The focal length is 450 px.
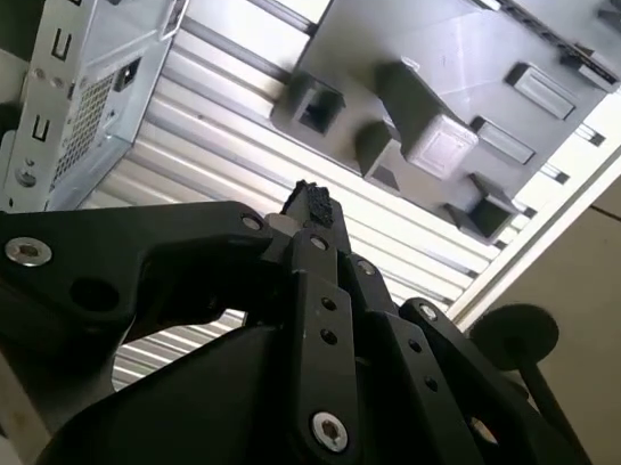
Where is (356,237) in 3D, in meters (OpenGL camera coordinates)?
(0.042, -0.005, -0.421)

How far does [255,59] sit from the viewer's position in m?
0.34

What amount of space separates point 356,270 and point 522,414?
49mm

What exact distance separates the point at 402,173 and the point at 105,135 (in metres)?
0.23

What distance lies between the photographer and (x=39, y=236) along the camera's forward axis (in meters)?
0.07

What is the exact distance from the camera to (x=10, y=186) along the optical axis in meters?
0.20

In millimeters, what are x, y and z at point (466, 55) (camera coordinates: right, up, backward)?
(114, 129, -329)

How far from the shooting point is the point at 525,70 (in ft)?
1.07

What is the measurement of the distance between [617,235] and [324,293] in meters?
1.61

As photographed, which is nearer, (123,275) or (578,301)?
(123,275)

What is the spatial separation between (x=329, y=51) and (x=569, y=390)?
1953mm

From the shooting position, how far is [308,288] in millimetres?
92

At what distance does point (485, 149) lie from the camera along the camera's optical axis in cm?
36.8

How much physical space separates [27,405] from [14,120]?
0.17 meters

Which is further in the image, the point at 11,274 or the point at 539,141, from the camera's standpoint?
the point at 539,141

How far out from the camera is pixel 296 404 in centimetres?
6.4

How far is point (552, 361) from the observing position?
1.71m

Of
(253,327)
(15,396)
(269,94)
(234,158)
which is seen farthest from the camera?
(234,158)

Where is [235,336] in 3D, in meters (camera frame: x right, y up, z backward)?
(-0.014, -0.019, -0.081)

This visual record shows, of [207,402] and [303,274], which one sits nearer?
[207,402]

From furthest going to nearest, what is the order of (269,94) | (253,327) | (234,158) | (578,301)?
(578,301) → (234,158) → (269,94) → (253,327)

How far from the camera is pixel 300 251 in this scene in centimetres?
10.7
